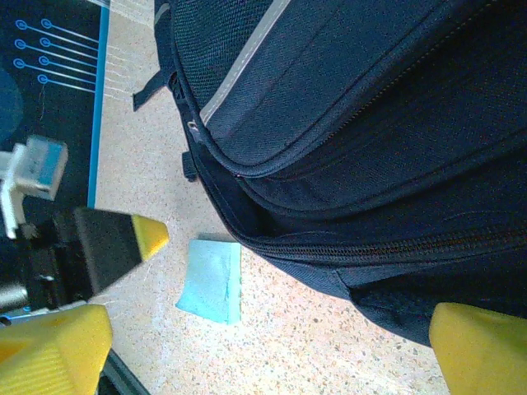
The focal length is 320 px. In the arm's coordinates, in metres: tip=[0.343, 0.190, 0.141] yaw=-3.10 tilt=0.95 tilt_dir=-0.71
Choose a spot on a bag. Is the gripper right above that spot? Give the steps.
Bag: pixel (356, 127)
Spot straight below the gripper: (371, 295)
Gap right in the picture ≈ 0.000 m
Gap up in the picture ≈ 0.071 m
Picture right, in the arm's axes = (cos(yaw), sin(yaw)) = (cos(-3.10), sin(-3.10)) = (-0.999, -0.042)
Picture up, in the arm's axes = (-sin(yaw), cos(yaw)) = (0.042, -0.999)
Move = gap right × picture right + gap up × picture up = 0.000 × (-0.999, -0.042) + 0.071 × (0.042, -0.999) = (0.003, -0.071) m
New position = tip + move = (0.343, 0.190) + (0.003, -0.071) = (0.346, 0.119) m
Distance to move = √(0.003² + (-0.071)²) = 0.071 m
Lined up (within 0.02 m)? 0.071 ≥ 0.02, so no
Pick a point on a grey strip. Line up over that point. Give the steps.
Grey strip: pixel (215, 102)
Spot straight below the gripper: (371, 295)
Gap right in the picture ≈ -0.068 m
Gap up in the picture ≈ 0.098 m
Picture right, in the arm's axes = (cos(yaw), sin(yaw)) = (cos(-3.10), sin(-3.10)) = (-0.999, -0.042)
Picture up, in the arm's axes = (-sin(yaw), cos(yaw)) = (0.042, -0.999)
Move = gap right × picture right + gap up × picture up = -0.068 × (-0.999, -0.042) + 0.098 × (0.042, -0.999) = (0.072, -0.095) m
New position = tip + move = (0.343, 0.190) + (0.072, -0.095) = (0.415, 0.095) m
Distance to move = √(0.072² + (-0.095)²) = 0.119 m
Lined up before the move (within 0.02 m)? 0.119 ≥ 0.02, so no
